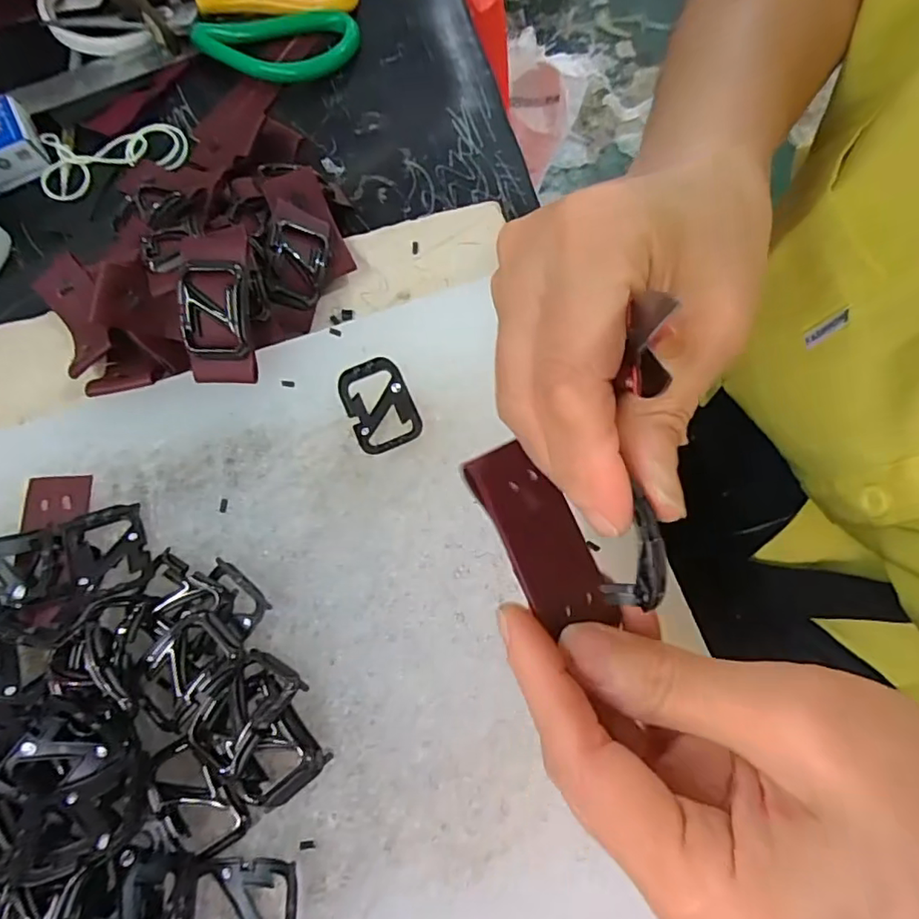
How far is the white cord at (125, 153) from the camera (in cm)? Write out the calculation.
Endpoints: (44, 170), (188, 157)
True size ≈ 8.6 cm
Apparent size = √((188 - 44)² + (170 - 157)²) = 145 px
Focal length ≈ 570 px
Distance from the camera = focal length · true size / apparent size = 570 · 8.6 / 145 = 33.8 cm
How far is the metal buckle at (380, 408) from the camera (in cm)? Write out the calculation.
Endpoints: (361, 363), (397, 447)
True size ≈ 3.9 cm
Apparent size = √((397 - 361)² + (447 - 363)²) = 91 px
Distance from the camera = focal length · true size / apparent size = 570 · 3.9 / 91 = 24.4 cm
